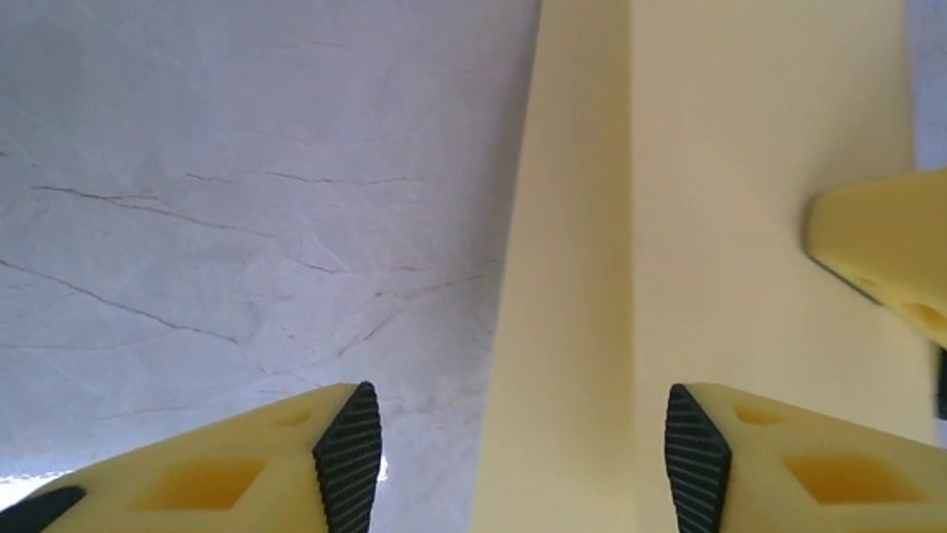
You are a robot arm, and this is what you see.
How far must I translate sideways so my jaws align with the yellow paper located at [772, 100]? Measure in mm. No need to be exact. Count right as positive. 66
How far should I advance the hand so its fingertips are level with the yellow paper located at [772, 100]? Measure in mm. No need to be exact. 90
